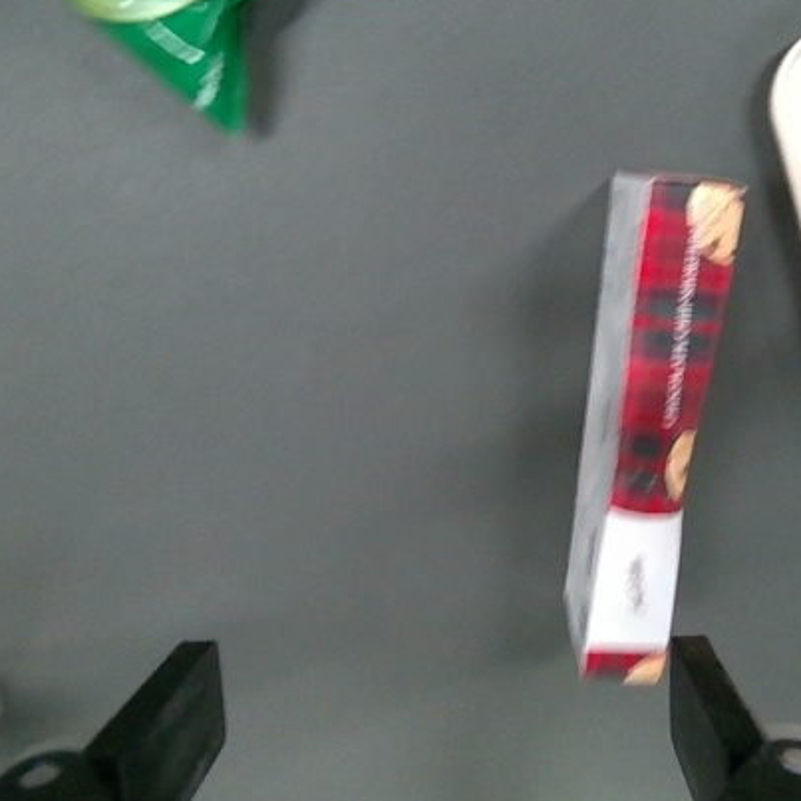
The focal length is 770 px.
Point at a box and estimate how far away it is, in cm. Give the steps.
Location: (658, 420)
Edges: (609, 676), (680, 176)
Size in pixels = sqrt((680 - 609)**2 + (676 - 176)**2) = 505 px
Physical size ~ 22.9 cm
Depth = focal length * physical size / size in pixels = 770 * 22.9 / 505 = 34.9 cm
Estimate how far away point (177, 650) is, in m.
0.140
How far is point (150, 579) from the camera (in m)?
0.427
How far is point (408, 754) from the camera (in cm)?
47.6
